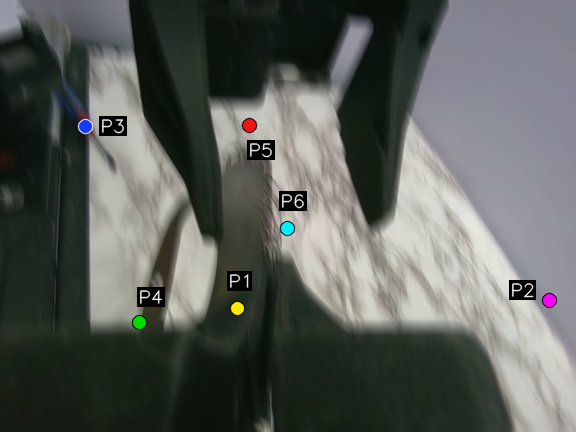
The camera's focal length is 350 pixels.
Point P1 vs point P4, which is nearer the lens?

Point P1

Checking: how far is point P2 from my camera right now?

62.7 centimetres

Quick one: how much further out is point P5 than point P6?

10.8 centimetres

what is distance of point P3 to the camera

47.9 centimetres

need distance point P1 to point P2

73.1 centimetres

